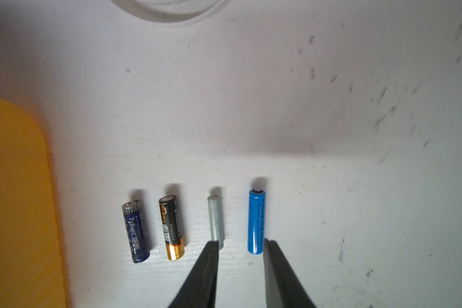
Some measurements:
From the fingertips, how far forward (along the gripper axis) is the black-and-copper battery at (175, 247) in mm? About 35 mm
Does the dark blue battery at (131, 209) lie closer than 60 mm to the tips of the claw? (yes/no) No
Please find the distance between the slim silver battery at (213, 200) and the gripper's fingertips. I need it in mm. About 57 mm
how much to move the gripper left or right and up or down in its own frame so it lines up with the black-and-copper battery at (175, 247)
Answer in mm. 54 mm to the left, 46 mm down
